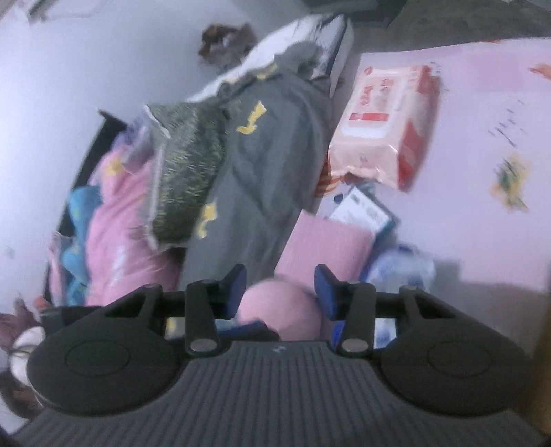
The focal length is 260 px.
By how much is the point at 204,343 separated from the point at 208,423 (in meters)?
0.02

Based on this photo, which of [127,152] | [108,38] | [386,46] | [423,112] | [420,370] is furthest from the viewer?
[108,38]

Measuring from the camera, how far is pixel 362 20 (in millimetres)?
1282

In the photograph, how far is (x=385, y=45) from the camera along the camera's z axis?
1089 millimetres

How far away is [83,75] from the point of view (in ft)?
5.20

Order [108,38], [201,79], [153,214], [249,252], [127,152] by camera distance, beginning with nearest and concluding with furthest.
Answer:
[249,252], [153,214], [127,152], [108,38], [201,79]

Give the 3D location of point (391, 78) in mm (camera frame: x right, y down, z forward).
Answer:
(169, -204, 323)

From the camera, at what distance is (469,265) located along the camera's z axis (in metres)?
0.20

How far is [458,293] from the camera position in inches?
7.89

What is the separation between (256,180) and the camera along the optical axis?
0.39 meters

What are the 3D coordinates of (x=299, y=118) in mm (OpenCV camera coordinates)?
(32, -153, 391)

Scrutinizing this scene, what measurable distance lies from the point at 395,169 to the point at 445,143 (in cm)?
7.8

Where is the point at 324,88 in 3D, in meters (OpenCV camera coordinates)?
(0.082, -0.226, 0.421)

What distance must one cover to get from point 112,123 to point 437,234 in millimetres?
2501

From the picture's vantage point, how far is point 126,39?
5.685 ft

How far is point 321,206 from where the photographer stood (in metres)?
0.37

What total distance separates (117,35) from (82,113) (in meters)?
0.85

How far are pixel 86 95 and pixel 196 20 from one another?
4.547ft

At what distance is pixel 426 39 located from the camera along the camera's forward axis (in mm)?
895

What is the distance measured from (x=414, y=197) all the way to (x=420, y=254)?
0.230ft

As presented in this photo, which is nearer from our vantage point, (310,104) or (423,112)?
(423,112)

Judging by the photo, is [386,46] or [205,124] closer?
[205,124]

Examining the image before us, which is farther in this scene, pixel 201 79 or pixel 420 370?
pixel 201 79
